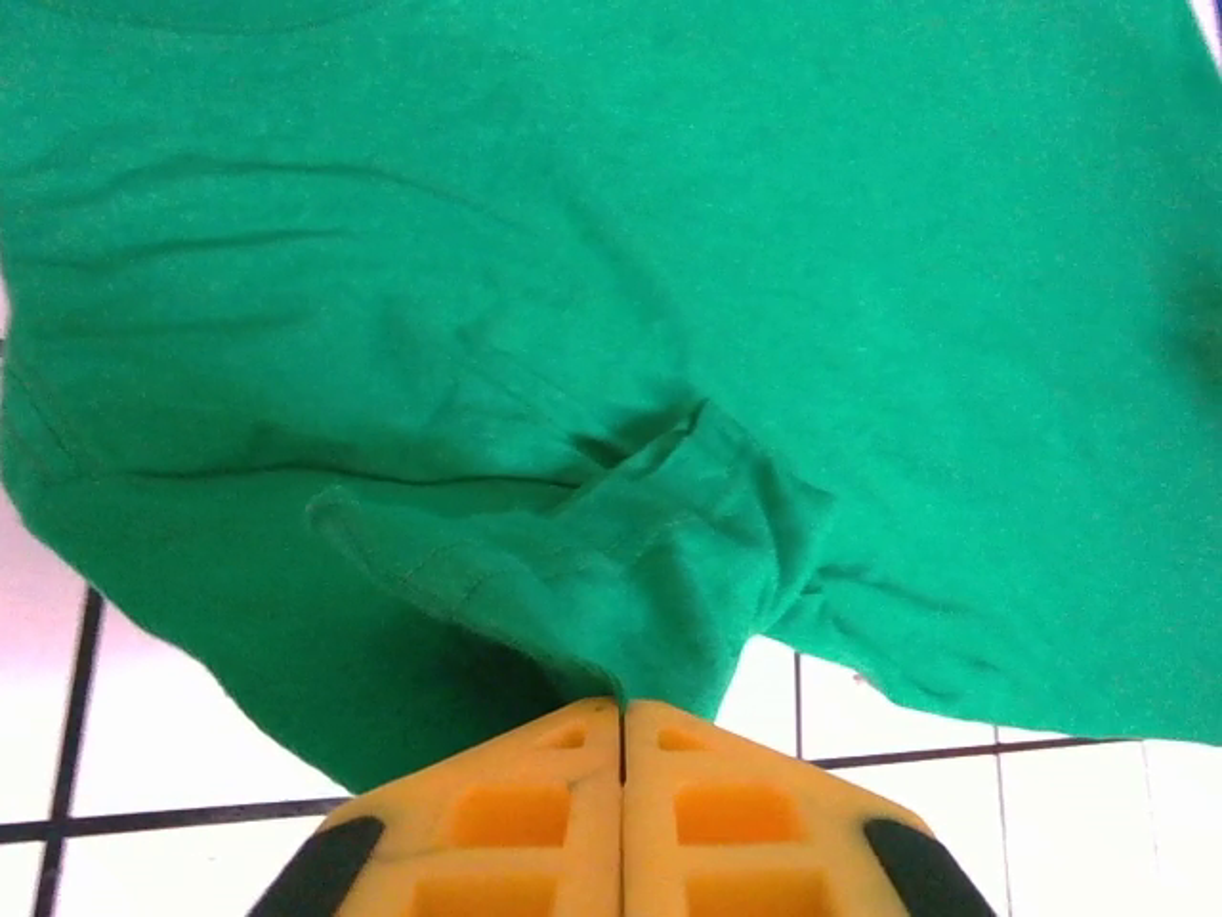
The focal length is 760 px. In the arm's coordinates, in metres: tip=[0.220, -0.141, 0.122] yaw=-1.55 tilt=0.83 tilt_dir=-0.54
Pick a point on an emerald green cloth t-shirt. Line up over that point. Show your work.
Emerald green cloth t-shirt: at (485, 362)
Spot straight below the gripper: (394, 682)
Error right in the image ≈ 0.019 m
Error up in the image ≈ 0.086 m
Image right, in the arm's axes = (cos(yaw), sin(yaw)) = (cos(-1.55), sin(-1.55)) = (0.021, -1.000)
Image up, in the arm's axes = (-sin(yaw), cos(yaw)) = (1.000, 0.021)
Move = error right × image right + error up × image up = 0.019 × (0.021, -1.000) + 0.086 × (1.000, 0.021) = (0.086, -0.017) m
Goal = tip + move = (0.220, -0.141) + (0.086, -0.017) = (0.306, -0.158) m
Length of the move = √(0.086² + (-0.017)²) = 0.088 m
Lined up already (within 0.02 m)? 0.088 ≥ 0.02, so no
